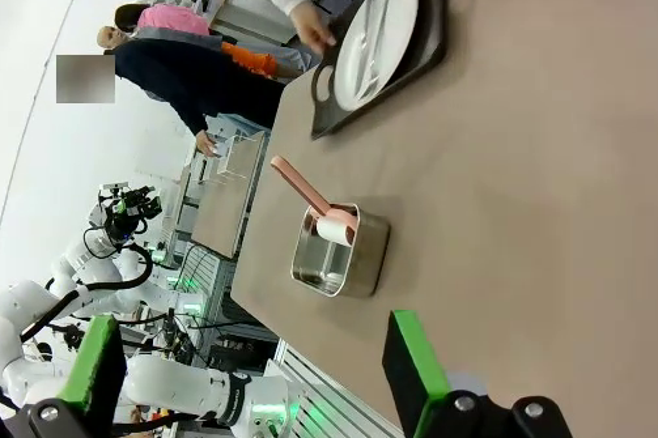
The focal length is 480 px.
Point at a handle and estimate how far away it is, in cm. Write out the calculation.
Position in the image: (283, 168)
Edges: (273, 158), (327, 212)
Apparent size = √((327 - 273)² + (212 - 158)²) = 76 px
Physical size ≈ 11.0 cm
Depth = focal length · physical size / apparent size = 480 · 11.0 / 76 = 69.5 cm
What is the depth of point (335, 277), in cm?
72.1
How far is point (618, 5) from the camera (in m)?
0.324
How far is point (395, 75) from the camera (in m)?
0.700
